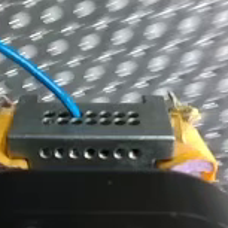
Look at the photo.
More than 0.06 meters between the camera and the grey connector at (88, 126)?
yes
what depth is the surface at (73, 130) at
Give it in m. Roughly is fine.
~0.12 meters
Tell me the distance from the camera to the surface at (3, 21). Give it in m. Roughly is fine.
~0.27 meters
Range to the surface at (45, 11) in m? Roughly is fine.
~0.27 meters
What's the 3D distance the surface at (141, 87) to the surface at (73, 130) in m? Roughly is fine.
~0.17 meters
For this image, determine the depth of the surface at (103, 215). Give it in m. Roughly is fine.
~0.08 meters
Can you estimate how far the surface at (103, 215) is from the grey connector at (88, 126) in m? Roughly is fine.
~0.04 meters
